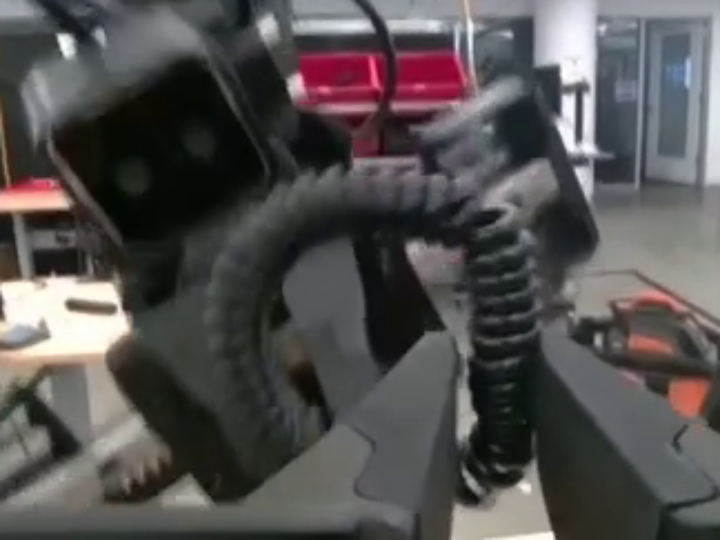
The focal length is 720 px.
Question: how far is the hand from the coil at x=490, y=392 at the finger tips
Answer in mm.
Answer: 8

